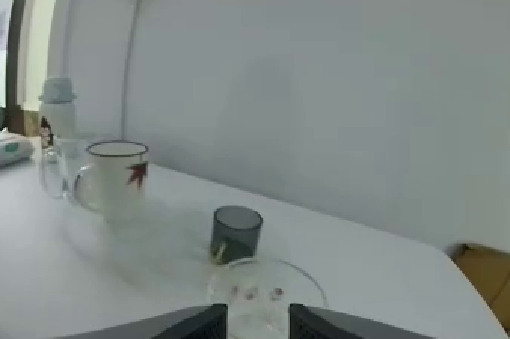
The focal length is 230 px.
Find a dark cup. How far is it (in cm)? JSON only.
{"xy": [236, 229], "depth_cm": 22.5}
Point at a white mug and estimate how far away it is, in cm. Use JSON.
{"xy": [109, 184], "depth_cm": 24.3}
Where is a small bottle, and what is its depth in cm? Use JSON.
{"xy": [58, 116], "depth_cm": 37.7}
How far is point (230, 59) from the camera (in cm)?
49.5
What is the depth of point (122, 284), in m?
0.198
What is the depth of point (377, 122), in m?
0.472
